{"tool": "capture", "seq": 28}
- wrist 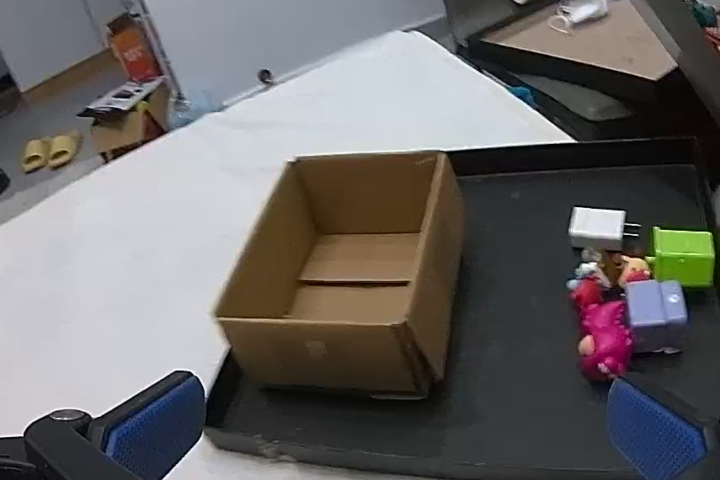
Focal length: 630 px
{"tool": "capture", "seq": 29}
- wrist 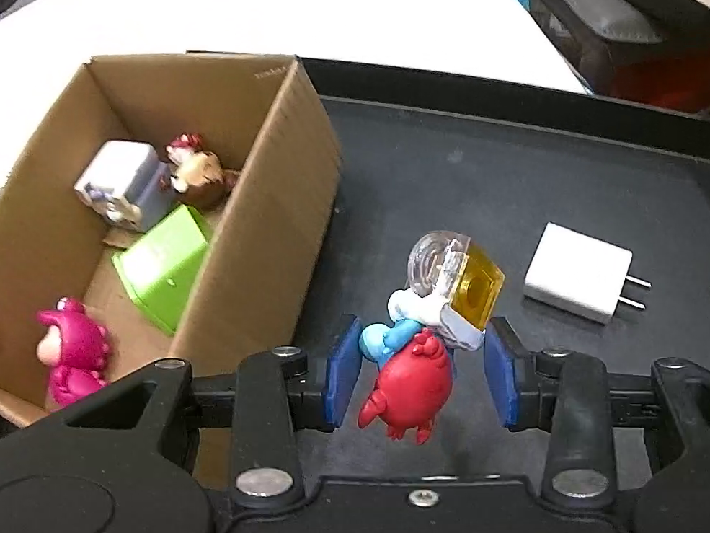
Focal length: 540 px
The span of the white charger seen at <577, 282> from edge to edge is 4 centimetres.
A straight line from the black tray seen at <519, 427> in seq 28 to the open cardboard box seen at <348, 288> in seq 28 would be 22 centimetres long.
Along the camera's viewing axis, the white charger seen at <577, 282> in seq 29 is 26 centimetres out.
